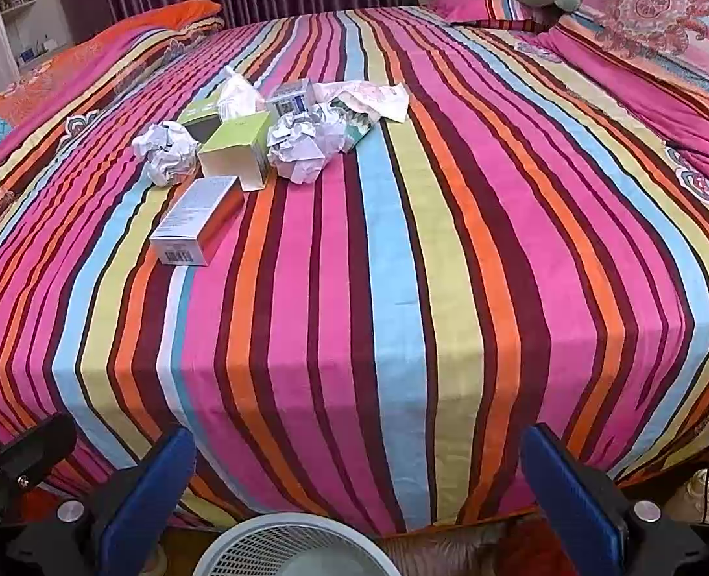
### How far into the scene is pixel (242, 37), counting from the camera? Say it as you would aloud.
one hundred eleven centimetres

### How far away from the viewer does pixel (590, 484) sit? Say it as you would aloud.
seven centimetres

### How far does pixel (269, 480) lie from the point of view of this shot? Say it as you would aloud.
thirty-two centimetres

